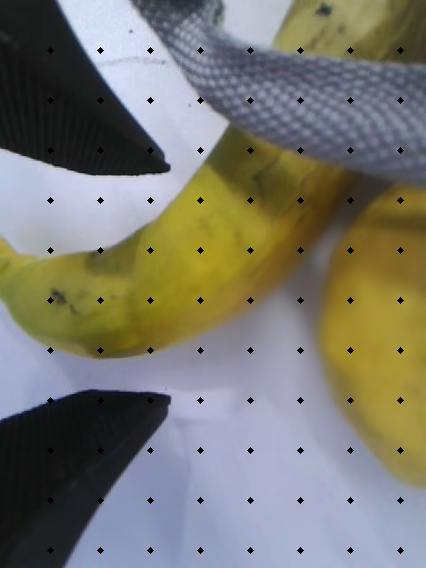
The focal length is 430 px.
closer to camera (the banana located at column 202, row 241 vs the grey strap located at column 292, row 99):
The grey strap
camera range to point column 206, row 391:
14.2 cm
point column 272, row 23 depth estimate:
13.3 cm
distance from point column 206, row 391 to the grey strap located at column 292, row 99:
9.7 cm
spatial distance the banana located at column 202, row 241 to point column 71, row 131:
3.5 cm
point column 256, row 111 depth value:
7.9 cm
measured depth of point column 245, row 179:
9.7 cm
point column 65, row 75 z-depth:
7.3 cm
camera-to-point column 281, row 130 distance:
7.7 cm
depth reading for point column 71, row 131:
8.9 cm
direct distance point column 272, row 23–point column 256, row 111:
7.2 cm
